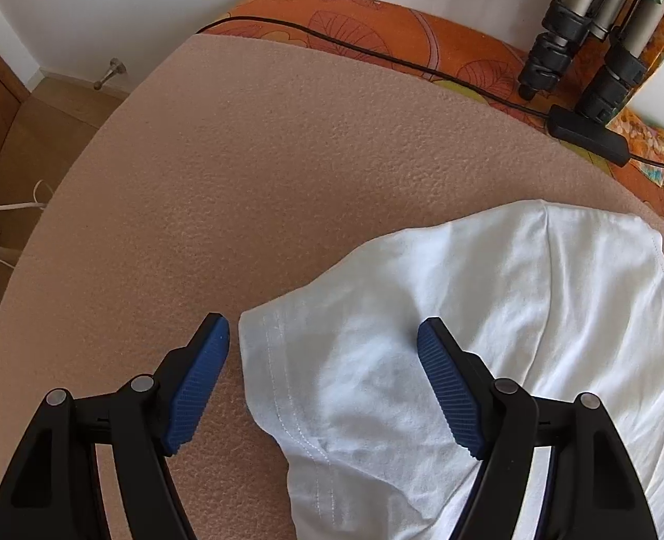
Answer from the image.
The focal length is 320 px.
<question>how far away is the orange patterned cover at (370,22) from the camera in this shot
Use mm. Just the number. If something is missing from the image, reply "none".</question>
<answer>206</answer>
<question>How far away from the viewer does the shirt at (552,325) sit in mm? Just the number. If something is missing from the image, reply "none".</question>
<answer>114</answer>
